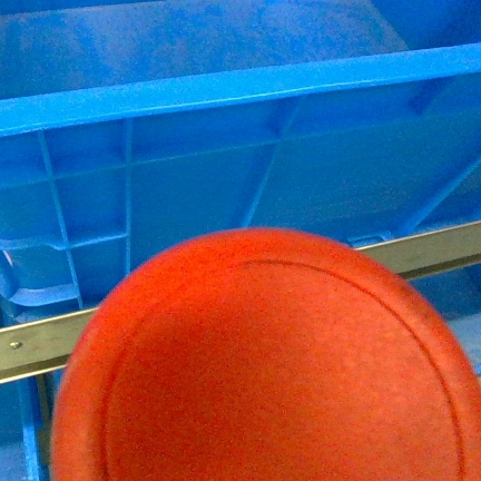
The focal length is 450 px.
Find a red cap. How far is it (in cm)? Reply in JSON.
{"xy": [263, 384], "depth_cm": 8.2}
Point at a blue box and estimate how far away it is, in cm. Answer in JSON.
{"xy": [95, 134], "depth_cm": 14.4}
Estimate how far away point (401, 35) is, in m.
0.448
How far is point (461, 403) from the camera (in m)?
0.082
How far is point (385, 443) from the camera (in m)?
0.081
